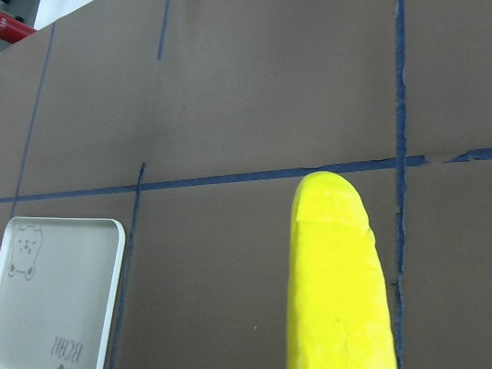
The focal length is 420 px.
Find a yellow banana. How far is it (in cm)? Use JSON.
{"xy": [340, 346], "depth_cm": 12.0}
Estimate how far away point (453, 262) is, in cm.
35.6
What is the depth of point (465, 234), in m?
0.36
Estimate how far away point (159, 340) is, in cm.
53.1
